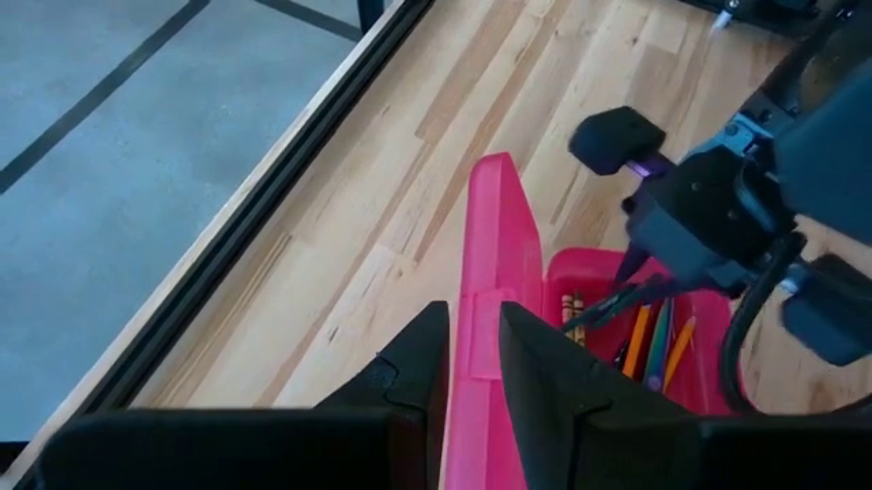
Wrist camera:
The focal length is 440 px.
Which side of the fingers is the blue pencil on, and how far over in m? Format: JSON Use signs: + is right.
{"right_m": 0.158}
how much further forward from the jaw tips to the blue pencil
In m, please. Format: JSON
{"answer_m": 0.193}
